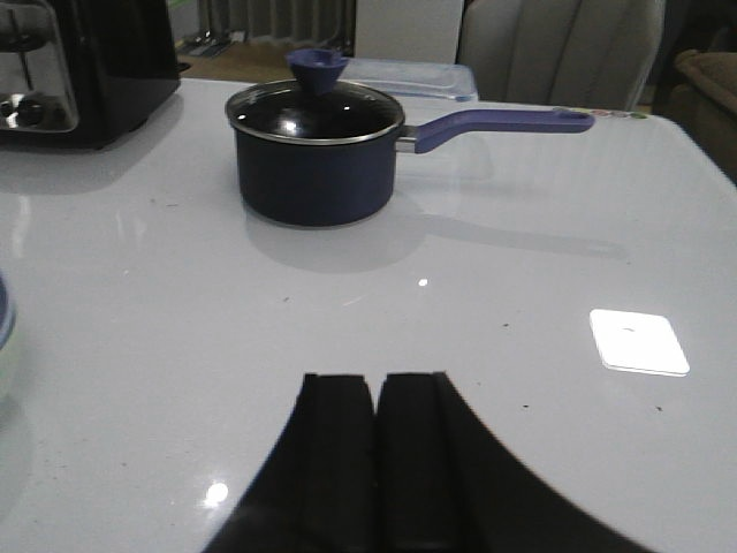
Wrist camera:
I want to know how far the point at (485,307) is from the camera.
around 0.456 m
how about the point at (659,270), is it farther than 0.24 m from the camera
yes
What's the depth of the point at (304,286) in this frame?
around 0.467 m
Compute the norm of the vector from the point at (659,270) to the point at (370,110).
around 0.308 m
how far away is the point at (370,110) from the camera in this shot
around 0.565 m
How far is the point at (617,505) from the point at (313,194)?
around 0.340 m
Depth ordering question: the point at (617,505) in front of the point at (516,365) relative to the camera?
yes
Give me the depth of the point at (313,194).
around 0.521 m
